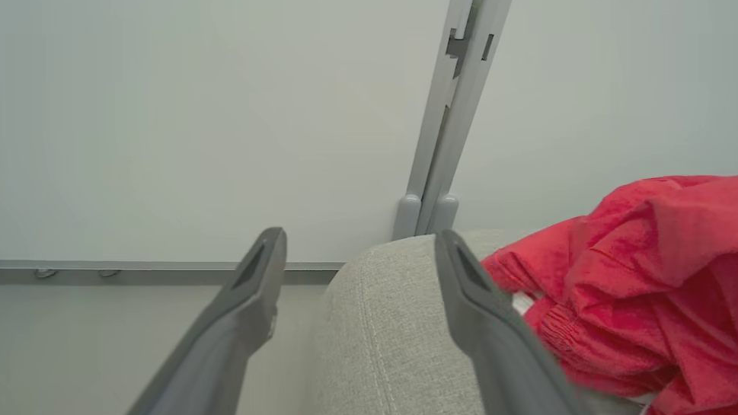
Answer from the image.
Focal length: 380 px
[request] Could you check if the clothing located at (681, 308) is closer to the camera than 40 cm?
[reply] yes
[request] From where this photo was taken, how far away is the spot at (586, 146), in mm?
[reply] 628
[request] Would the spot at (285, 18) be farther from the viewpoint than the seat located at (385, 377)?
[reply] yes
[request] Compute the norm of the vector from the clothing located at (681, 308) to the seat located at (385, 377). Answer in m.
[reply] 0.169
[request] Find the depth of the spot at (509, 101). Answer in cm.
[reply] 56.6
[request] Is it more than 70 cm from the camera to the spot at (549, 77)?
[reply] no
